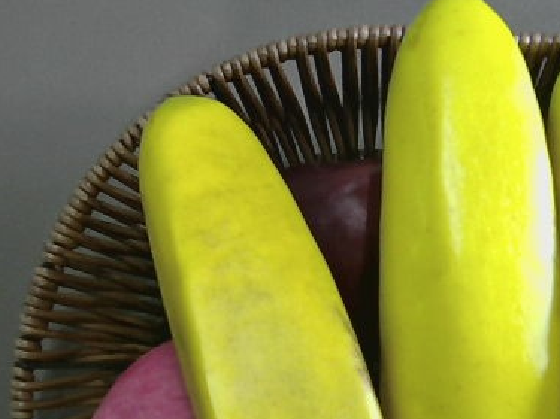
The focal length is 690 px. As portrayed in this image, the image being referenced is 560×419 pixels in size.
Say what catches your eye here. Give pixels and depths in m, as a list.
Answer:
- darker red apple (347,215): 0.190 m

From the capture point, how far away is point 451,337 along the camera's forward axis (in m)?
0.148

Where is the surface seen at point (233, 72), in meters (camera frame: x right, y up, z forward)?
(-0.015, 0.044, 0.220)

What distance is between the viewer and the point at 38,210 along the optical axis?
269 mm

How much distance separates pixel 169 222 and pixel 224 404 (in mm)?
46

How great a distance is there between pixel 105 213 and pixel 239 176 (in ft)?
0.249

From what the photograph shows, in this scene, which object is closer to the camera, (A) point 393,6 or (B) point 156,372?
(B) point 156,372

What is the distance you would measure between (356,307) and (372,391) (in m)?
0.035

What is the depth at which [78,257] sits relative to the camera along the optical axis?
226 mm

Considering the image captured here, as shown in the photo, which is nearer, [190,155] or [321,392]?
[321,392]

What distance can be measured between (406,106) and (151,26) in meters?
0.141

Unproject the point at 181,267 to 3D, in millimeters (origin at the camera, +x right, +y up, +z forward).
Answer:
(-23, -14, 159)

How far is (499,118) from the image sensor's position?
15.7cm

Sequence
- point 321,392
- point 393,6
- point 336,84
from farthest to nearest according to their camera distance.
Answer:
point 393,6 > point 336,84 > point 321,392

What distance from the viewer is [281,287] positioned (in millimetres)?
154

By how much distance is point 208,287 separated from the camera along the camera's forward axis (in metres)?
0.155

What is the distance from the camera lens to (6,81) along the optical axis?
274 mm

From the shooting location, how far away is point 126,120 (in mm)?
269
